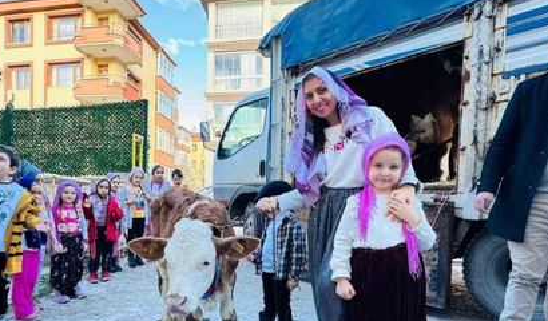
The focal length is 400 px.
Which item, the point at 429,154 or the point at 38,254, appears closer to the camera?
the point at 38,254

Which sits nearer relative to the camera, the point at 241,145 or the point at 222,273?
the point at 222,273

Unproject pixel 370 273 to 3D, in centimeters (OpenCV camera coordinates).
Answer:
(43, 50, 189)

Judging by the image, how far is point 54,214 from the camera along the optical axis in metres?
4.22

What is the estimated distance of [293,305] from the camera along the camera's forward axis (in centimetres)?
401

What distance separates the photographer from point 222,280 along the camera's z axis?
2651 mm

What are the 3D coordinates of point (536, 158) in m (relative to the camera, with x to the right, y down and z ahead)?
(1.50, -0.02, 2.47)

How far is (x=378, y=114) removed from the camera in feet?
7.13

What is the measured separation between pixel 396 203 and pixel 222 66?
22.1 m

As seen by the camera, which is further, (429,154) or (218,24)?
(218,24)

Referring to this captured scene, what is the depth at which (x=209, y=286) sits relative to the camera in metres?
2.38

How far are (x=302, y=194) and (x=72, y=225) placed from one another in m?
3.03

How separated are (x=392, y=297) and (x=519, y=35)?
2341mm

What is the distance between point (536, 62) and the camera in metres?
3.02

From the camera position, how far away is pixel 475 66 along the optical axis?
3.33 m

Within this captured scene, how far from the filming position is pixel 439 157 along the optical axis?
20.7ft

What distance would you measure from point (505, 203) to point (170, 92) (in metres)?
29.1

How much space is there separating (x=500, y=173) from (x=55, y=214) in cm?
412

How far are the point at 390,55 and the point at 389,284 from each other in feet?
8.64

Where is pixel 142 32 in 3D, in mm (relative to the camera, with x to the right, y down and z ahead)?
(-8316, -8050, 24258)

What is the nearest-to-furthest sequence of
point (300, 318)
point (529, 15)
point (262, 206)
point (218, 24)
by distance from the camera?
point (262, 206), point (529, 15), point (300, 318), point (218, 24)

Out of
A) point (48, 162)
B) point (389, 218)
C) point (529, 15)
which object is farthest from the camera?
point (48, 162)

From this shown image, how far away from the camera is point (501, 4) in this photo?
3176mm
